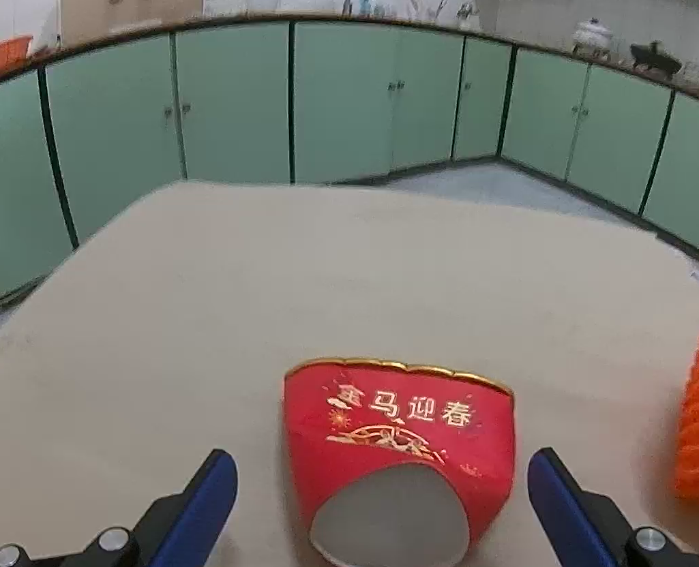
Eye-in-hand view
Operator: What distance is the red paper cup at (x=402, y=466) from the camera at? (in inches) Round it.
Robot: The depth of the red paper cup at (x=402, y=466) is 4 in.
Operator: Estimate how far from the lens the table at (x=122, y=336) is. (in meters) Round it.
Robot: In camera coordinates, the table at (x=122, y=336) has a depth of 0.22 m.
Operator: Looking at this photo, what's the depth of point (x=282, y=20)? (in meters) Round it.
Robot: In camera coordinates, point (x=282, y=20) has a depth of 1.28 m.
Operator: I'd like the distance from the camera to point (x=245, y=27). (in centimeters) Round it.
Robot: In camera coordinates, point (x=245, y=27) has a depth of 122 cm.
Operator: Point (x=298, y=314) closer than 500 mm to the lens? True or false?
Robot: True.
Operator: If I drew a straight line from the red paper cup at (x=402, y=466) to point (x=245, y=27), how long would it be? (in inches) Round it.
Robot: A straight line from the red paper cup at (x=402, y=466) to point (x=245, y=27) would be 59 in long.
